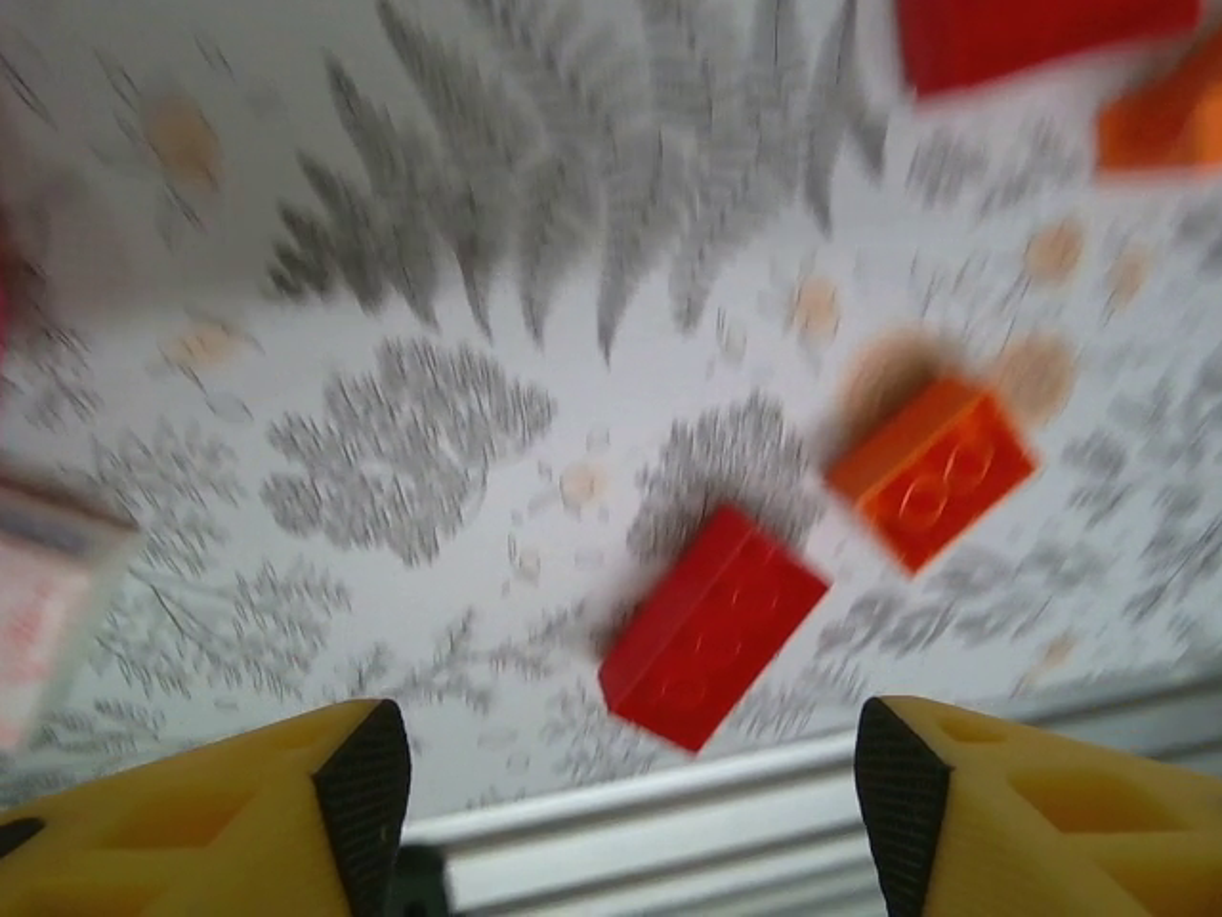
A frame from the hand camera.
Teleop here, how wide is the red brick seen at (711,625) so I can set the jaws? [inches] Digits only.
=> 1.5
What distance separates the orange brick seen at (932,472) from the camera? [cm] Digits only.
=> 20.0
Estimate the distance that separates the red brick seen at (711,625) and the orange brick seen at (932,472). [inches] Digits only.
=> 2.9
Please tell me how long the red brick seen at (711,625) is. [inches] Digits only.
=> 2.5
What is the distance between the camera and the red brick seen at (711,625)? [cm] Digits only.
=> 19.8
